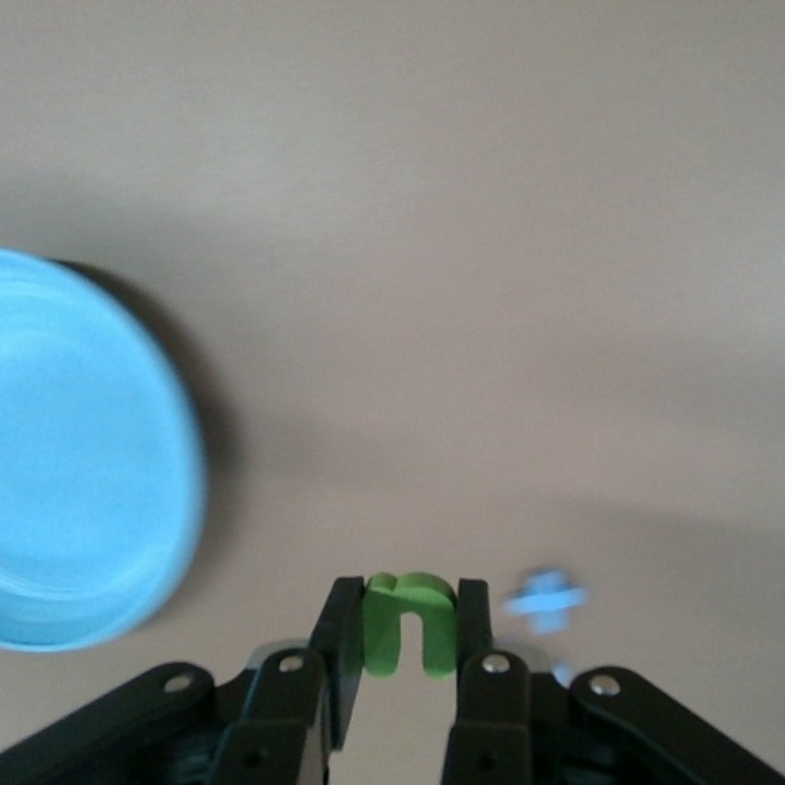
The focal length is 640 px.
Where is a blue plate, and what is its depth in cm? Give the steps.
Location: (62, 458)
Edges: (62, 267), (62, 650)
Size in pixels = 650 - 267 = 383 px
Actual size ~ 18.6 cm
Depth = focal length * actual size / size in pixels = 640 * 18.6 / 383 = 31.1 cm
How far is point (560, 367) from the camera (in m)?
0.284
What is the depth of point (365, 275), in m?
0.287
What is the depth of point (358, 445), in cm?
30.1
